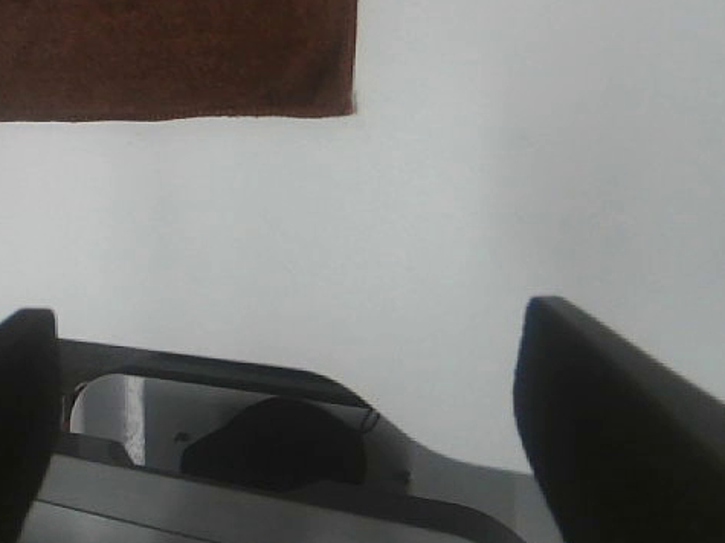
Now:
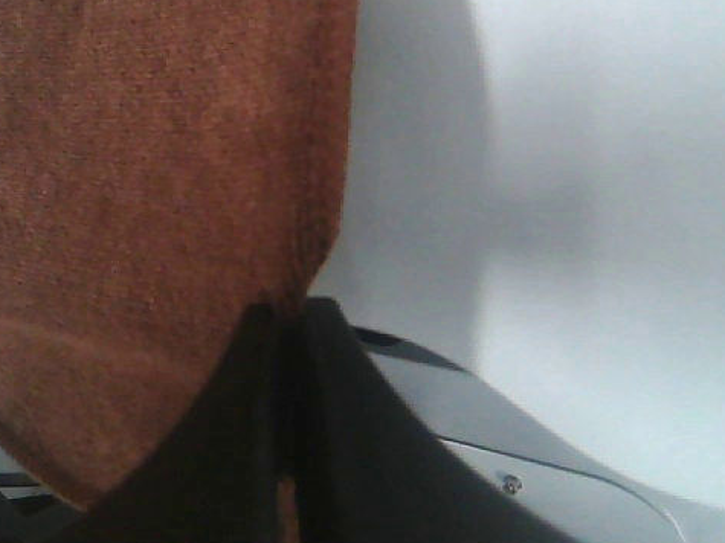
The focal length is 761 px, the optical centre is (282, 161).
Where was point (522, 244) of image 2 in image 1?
[380, 311]
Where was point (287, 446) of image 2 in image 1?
on the gripper
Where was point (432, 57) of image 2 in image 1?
[340, 210]
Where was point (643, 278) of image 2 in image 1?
[437, 326]
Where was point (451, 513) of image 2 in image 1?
on the gripper
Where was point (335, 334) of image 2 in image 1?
on the gripper
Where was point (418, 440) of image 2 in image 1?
on the gripper
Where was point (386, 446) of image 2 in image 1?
on the gripper
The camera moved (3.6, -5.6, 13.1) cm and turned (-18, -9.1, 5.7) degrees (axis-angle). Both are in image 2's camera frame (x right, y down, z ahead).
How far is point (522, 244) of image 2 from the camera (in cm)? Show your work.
In image 1: (380, 311)
Lens distortion: small
With the camera's turn undone = (380, 311) rotated by (18, 9.1, -5.7) degrees = (509, 53)
Shift in y = 53 - 244 = -191 px
Pixels from centre = 53 - 161 = -108 px
Depth = (focal length · move down - pixels from centre · move ahead) / shift = (761 · (-5.6) - (-108) · 13.1) / (-191) = (-4261.6 - (-1414.8)) / (-191) = -2846.8 / (-191) = 14.9 cm
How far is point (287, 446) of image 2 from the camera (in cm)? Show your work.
In image 1: it moves with the camera, so can't triangulate
Estimated depth ≈ 10.9 cm
